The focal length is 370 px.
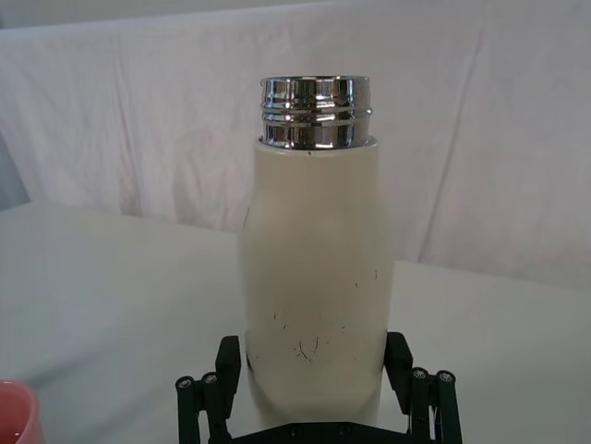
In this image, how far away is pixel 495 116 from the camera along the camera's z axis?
1.366ft

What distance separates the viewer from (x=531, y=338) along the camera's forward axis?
0.34m

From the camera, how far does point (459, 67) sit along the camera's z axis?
1.351 feet

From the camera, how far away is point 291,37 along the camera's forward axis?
47.4 centimetres

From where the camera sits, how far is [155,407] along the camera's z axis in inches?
10.65

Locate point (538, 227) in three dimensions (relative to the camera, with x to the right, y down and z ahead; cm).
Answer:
(29.5, -0.1, 44.4)

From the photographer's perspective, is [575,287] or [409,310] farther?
[575,287]

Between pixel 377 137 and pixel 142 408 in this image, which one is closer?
pixel 142 408

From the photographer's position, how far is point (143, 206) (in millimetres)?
700

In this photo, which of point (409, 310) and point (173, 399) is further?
point (409, 310)

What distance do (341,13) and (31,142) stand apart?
26.65 inches

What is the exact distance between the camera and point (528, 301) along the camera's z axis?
390mm

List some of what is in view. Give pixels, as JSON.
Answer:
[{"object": "thermos", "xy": [314, 278]}]

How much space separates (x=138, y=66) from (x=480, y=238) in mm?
577

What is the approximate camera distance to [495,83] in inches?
15.93

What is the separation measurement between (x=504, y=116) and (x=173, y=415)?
44.8 cm

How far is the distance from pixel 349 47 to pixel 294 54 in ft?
0.25

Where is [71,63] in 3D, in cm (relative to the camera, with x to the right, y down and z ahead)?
(-39.3, -28.4, 62.3)
